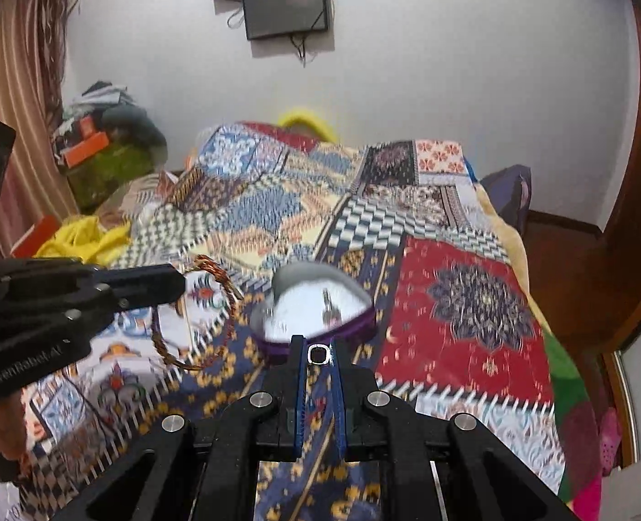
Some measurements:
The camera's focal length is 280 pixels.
<question>What's the depth of pixel (269, 444) in this frame?</question>
<answer>6.2cm.</answer>
<question>What's nearer the camera in this picture, pixel (217, 179) or pixel (99, 113)?</question>
<answer>Pixel (217, 179).</answer>
<question>Quick one: depth of pixel (251, 95)?</question>
<answer>127.8cm.</answer>
